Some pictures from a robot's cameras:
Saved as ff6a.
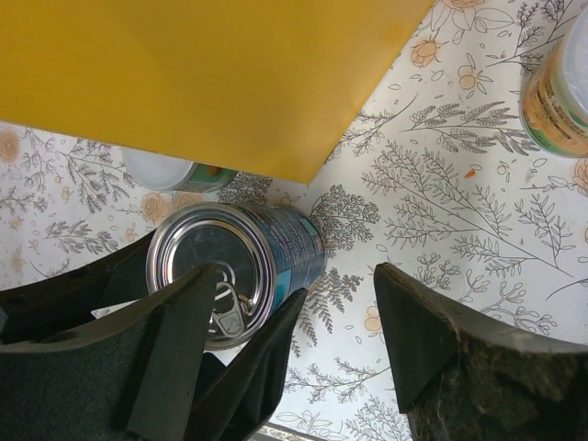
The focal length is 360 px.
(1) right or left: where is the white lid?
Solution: left
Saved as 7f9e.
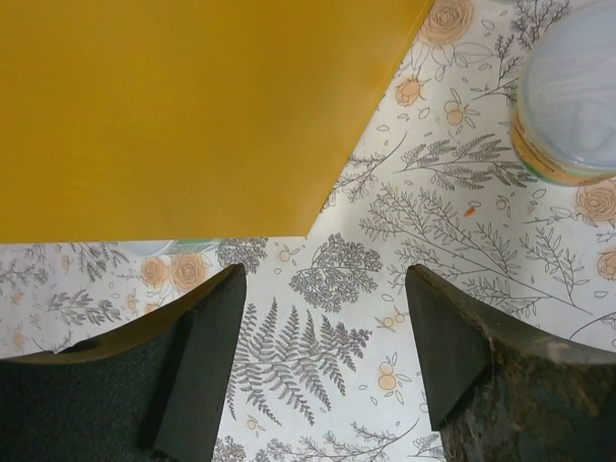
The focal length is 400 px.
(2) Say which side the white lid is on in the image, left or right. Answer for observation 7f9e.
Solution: right
